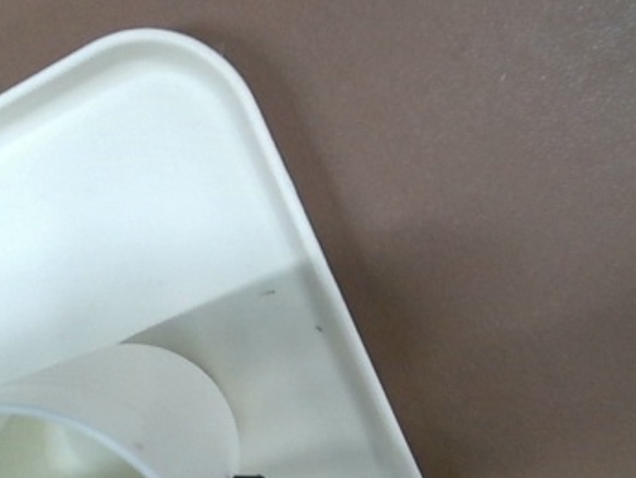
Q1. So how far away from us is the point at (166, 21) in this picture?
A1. 19.7 cm

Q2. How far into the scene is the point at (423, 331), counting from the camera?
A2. 19.4 cm

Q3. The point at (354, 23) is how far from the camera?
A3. 19.0 cm

